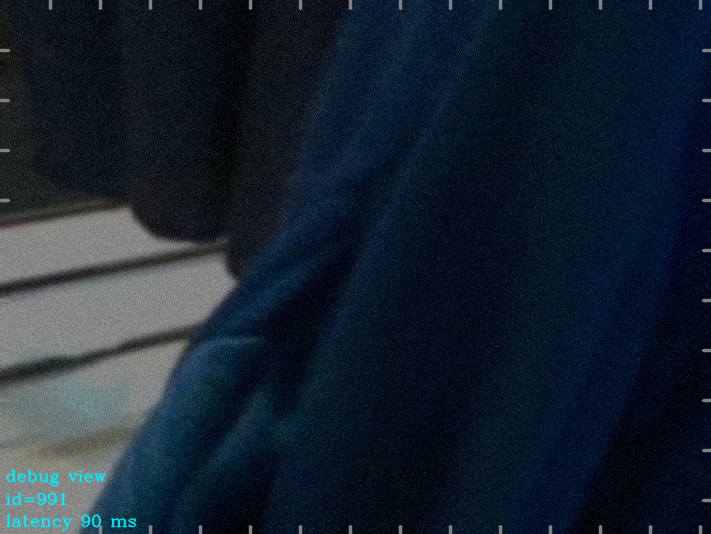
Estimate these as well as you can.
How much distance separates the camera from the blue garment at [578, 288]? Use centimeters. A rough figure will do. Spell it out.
eight centimetres
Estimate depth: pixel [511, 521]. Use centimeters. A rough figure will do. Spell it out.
nine centimetres
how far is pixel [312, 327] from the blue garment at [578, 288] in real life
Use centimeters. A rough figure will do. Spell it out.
three centimetres
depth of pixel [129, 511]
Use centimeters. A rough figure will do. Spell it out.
ten centimetres
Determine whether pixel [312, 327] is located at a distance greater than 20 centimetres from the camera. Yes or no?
no
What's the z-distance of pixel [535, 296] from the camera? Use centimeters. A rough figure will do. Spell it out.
nine centimetres
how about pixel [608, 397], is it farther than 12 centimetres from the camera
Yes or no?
no
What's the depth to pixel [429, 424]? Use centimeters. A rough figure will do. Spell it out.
ten centimetres
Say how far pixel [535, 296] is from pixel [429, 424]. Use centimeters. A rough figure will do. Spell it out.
two centimetres
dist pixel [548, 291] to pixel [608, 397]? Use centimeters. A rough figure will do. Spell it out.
one centimetre
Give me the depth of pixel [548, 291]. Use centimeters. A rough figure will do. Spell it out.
nine centimetres
